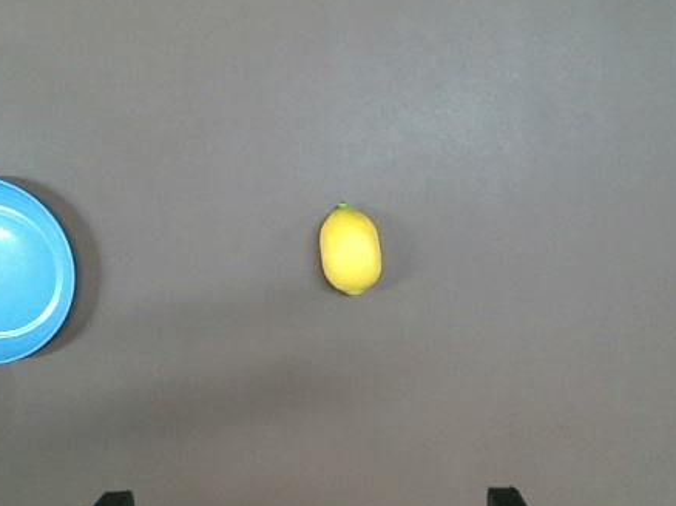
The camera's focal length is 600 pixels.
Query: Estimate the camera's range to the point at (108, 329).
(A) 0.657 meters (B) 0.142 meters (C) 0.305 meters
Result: (A) 0.657 meters
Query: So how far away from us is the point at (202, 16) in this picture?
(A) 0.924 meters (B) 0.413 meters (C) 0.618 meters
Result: (C) 0.618 meters
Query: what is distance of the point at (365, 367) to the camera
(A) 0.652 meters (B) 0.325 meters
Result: (A) 0.652 meters
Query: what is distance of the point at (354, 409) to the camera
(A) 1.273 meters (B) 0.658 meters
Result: (B) 0.658 meters
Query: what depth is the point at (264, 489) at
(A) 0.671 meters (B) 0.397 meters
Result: (A) 0.671 meters
